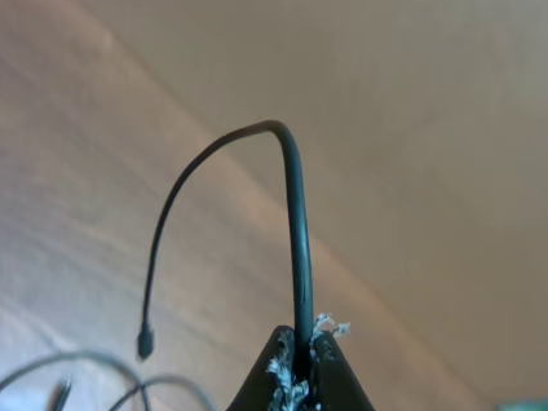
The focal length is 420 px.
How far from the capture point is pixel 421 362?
81.6 centimetres

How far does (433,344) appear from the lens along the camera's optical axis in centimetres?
82.7

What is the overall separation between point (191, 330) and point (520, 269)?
1.683ft

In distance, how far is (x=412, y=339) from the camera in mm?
829

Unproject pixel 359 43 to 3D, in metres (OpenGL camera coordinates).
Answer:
(0.109, 0.206, -0.524)

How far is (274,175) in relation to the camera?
703 mm

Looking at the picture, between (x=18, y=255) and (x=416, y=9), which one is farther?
(x=416, y=9)

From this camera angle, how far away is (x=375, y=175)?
63.4cm

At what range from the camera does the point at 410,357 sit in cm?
79.8

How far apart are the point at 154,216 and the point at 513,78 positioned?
1.575 ft

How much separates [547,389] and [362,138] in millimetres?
657

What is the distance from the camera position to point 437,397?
80.6 centimetres

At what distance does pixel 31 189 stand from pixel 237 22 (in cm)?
32.4

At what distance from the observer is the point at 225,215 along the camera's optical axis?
64.0 centimetres

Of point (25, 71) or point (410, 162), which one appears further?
point (410, 162)

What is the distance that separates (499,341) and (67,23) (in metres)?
0.88

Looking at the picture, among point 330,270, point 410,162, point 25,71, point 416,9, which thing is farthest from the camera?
point 330,270

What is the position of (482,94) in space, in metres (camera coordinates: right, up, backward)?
(0.263, 0.140, -0.507)

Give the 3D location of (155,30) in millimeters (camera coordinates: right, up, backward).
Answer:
(-168, 251, -616)

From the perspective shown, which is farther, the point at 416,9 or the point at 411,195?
the point at 411,195

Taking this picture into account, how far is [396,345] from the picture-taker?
785 mm

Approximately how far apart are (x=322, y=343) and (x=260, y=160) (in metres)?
0.62

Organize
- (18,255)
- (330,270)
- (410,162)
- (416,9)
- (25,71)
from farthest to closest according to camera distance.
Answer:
1. (330,270)
2. (410,162)
3. (25,71)
4. (416,9)
5. (18,255)
